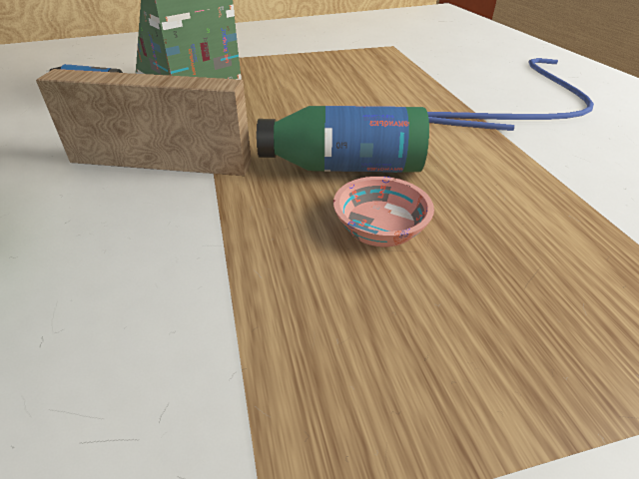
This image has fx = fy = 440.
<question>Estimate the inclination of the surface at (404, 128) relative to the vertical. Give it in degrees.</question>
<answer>47 deg</answer>
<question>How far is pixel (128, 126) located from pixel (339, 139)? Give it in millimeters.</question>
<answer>161 mm</answer>
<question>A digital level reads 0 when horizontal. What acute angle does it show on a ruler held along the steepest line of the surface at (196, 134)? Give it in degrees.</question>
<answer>90 deg</answer>
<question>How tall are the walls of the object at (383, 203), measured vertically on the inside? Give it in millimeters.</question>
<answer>14 mm</answer>
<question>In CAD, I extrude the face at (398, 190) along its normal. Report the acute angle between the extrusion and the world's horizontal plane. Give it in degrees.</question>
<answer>24 deg</answer>
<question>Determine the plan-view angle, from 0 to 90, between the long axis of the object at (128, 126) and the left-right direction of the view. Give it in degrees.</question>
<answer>7 deg</answer>
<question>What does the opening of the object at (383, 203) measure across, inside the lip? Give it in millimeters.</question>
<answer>59 mm</answer>
